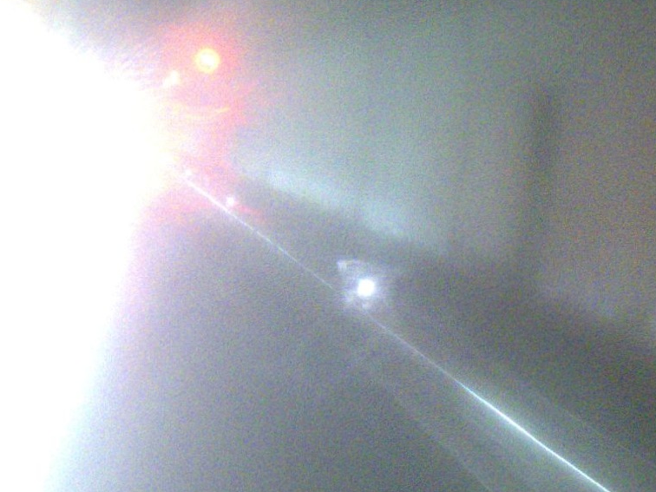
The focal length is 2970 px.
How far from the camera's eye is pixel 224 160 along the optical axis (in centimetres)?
3259

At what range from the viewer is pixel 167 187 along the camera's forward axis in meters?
32.8

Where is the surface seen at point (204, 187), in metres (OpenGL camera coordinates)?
(-1.36, 0.64, -32.70)

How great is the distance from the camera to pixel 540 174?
951 inches

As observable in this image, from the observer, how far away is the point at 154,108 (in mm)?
32594

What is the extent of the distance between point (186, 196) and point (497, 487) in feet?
66.2

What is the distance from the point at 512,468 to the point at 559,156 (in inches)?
439

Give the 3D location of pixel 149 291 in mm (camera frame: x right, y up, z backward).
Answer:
(-1962, -494, -32700)

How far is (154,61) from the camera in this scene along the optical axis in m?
32.8

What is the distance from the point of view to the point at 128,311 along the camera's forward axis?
3276 cm

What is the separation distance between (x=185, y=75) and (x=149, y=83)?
41cm

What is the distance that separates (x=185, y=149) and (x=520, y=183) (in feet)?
29.7

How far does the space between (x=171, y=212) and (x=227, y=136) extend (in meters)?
1.03

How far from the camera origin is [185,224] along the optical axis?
3265 centimetres

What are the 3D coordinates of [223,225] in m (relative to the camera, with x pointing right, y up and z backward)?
(-1.15, 0.23, -32.65)

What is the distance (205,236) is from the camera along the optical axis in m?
32.7

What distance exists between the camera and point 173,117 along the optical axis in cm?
3261
